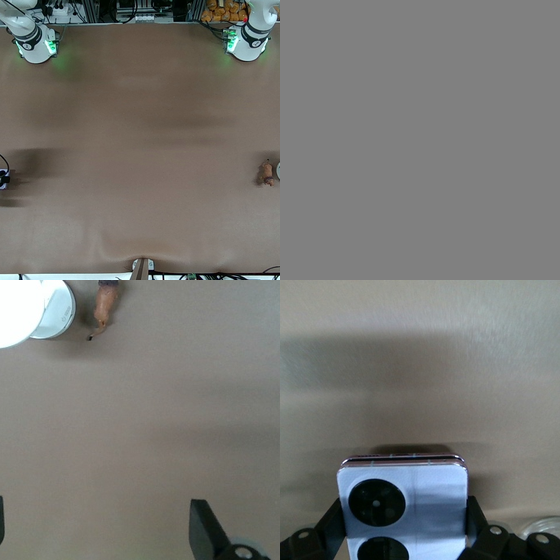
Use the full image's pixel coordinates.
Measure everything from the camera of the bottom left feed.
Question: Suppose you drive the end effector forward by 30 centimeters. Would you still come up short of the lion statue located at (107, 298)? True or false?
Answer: True.

